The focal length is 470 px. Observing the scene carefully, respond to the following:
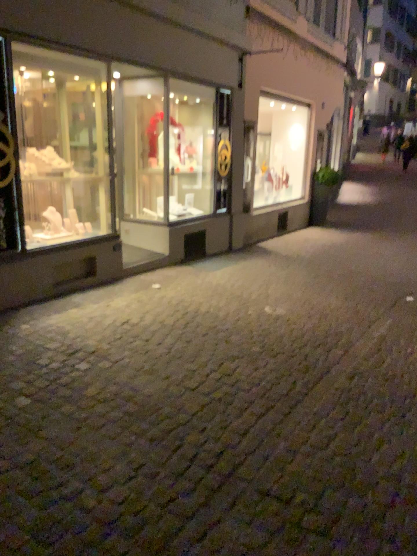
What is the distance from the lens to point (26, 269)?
4.25 meters

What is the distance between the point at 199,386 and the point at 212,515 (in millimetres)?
1106

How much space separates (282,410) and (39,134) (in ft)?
11.4

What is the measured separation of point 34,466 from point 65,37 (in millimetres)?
3810

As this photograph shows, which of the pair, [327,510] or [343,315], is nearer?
[327,510]

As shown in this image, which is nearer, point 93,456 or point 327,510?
point 327,510

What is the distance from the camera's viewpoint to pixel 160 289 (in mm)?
4980

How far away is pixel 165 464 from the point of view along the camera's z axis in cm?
219

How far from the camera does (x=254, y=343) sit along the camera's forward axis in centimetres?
380

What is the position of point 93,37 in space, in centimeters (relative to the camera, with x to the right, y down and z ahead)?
(-114, -234, 463)

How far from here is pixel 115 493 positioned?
78.0 inches

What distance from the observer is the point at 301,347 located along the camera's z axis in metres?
3.82

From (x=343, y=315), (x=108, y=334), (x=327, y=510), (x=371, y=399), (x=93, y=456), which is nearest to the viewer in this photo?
(x=327, y=510)

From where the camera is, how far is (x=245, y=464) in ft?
7.38

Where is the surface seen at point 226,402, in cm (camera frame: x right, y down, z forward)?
(11, 79, 283)

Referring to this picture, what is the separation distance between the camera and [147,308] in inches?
172

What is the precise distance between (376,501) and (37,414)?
1.73 meters

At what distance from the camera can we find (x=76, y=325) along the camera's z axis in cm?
380

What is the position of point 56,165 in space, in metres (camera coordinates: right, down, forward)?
(-1.54, -1.09, 4.75)

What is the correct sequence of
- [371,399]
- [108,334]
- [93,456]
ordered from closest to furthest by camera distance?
1. [93,456]
2. [371,399]
3. [108,334]

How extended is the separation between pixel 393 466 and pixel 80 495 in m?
1.46

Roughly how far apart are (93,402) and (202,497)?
0.95 metres

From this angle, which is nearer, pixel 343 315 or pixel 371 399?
pixel 371 399
